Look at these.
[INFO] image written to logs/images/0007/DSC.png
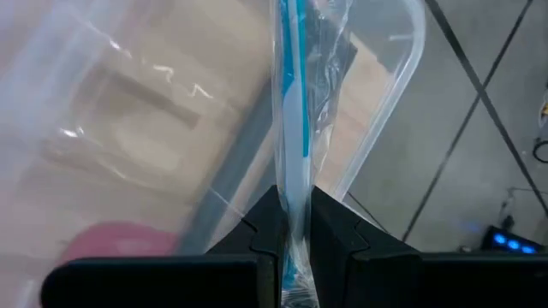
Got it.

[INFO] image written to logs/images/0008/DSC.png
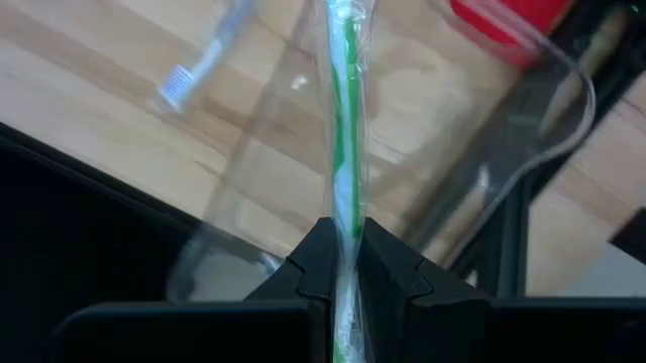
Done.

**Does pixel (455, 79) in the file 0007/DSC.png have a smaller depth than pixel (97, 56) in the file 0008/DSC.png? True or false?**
False.

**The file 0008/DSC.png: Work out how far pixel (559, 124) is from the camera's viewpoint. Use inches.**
~10 inches.

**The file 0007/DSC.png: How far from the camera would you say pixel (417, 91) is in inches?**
~72 inches.

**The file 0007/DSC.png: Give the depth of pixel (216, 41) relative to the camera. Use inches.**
~11 inches.

